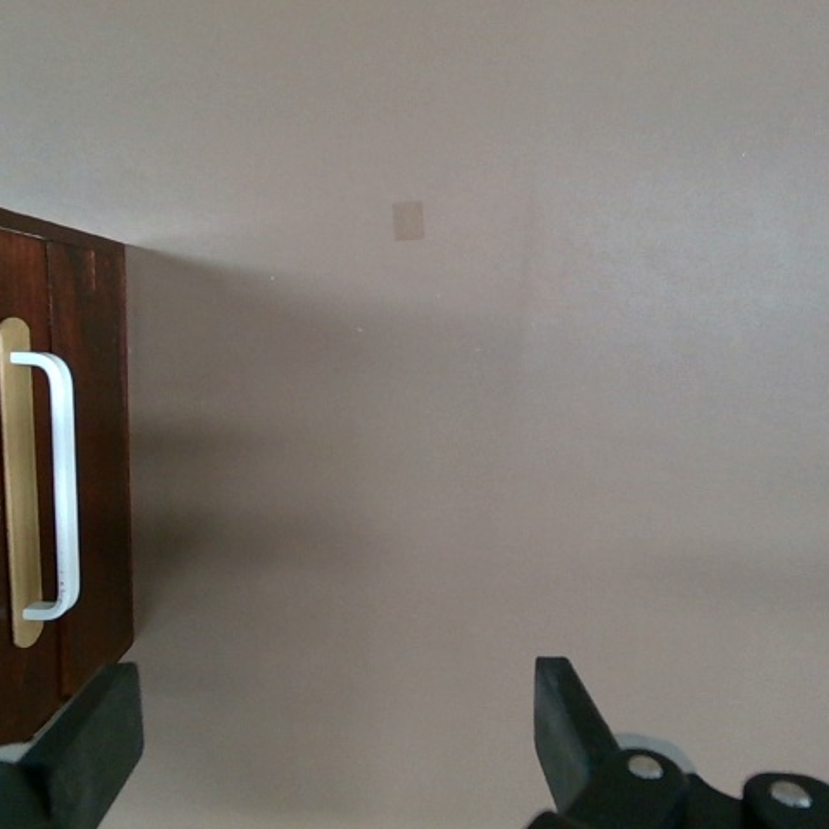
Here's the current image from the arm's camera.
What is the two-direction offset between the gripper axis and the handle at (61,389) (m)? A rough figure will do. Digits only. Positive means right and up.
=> -0.18, 0.03
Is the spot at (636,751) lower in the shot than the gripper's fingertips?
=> yes
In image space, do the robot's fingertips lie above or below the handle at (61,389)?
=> below
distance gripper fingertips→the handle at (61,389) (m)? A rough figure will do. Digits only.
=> 0.31
